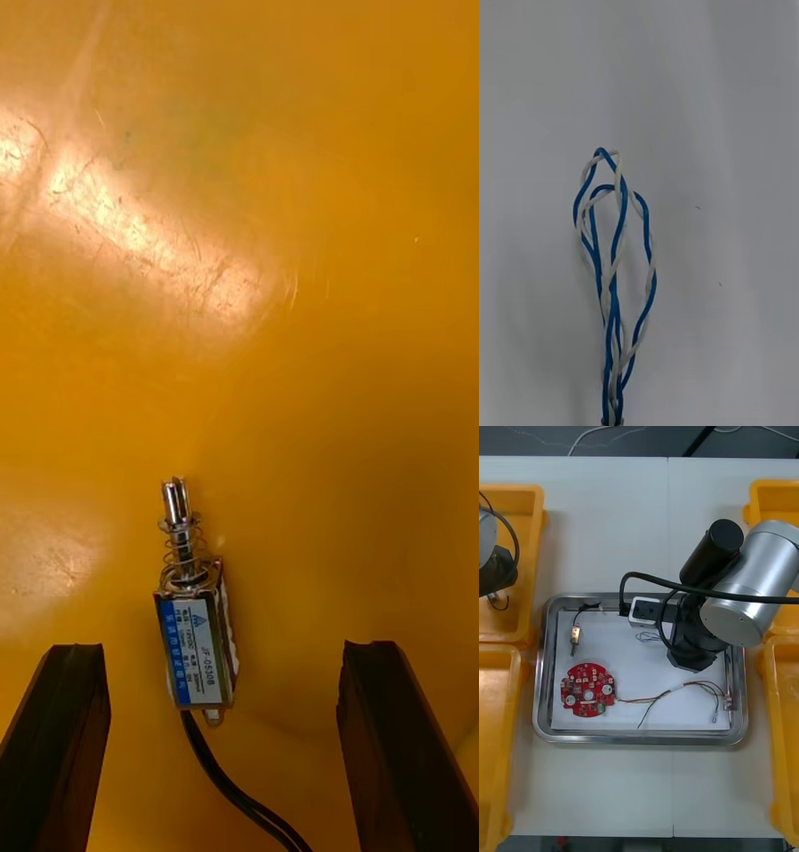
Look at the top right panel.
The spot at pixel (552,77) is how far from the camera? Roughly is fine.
12 cm.
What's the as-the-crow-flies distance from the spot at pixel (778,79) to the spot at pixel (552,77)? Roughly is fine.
6 cm.
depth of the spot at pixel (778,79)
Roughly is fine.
12 cm.
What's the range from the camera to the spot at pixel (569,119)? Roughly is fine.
12 cm.
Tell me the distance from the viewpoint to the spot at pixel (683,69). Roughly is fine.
12 cm.
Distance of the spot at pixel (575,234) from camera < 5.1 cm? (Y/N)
N.
